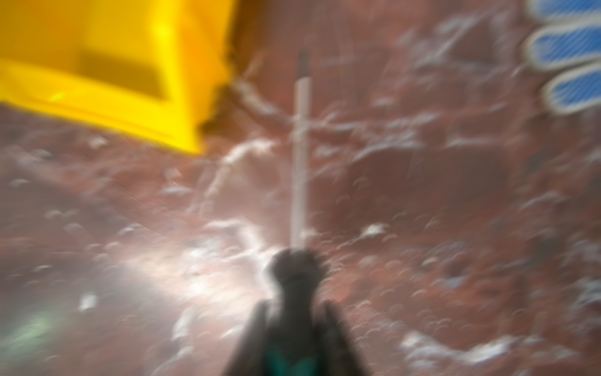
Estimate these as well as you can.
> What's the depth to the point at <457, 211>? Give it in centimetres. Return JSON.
{"answer_cm": 17.0}
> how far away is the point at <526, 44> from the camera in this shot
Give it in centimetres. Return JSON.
{"answer_cm": 16.8}
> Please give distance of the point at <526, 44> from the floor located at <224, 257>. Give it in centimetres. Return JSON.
{"answer_cm": 28.7}
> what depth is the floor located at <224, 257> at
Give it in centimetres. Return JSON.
{"answer_cm": 16.3}
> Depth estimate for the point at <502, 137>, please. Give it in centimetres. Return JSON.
{"answer_cm": 17.0}
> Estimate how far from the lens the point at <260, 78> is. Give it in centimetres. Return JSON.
{"answer_cm": 16.2}
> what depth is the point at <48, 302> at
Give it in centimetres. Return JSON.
{"answer_cm": 15.9}
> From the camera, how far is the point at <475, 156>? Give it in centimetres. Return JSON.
{"answer_cm": 17.0}
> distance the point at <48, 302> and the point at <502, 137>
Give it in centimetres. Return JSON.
{"answer_cm": 37.5}
